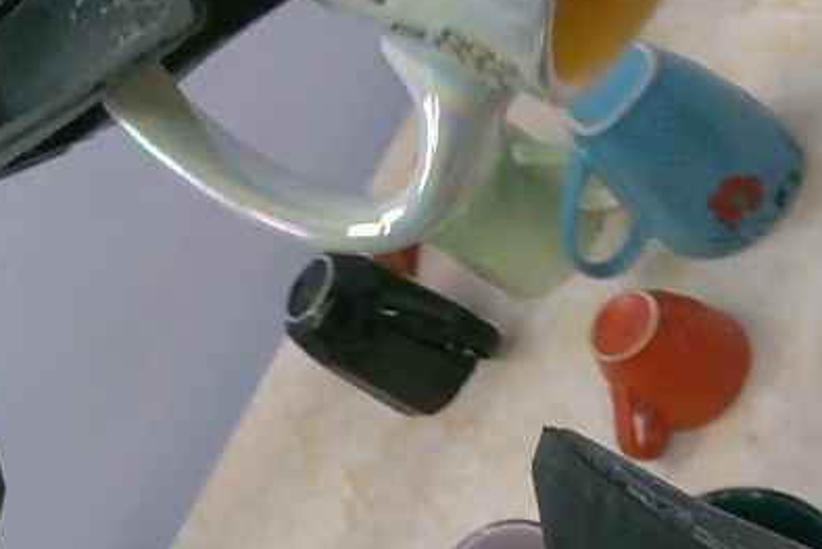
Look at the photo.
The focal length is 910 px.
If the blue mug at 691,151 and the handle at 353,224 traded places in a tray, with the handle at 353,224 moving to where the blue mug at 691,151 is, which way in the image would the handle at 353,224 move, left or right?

right

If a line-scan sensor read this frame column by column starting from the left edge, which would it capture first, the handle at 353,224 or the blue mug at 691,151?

the handle

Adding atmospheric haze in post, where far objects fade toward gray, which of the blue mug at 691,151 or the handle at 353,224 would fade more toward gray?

the blue mug

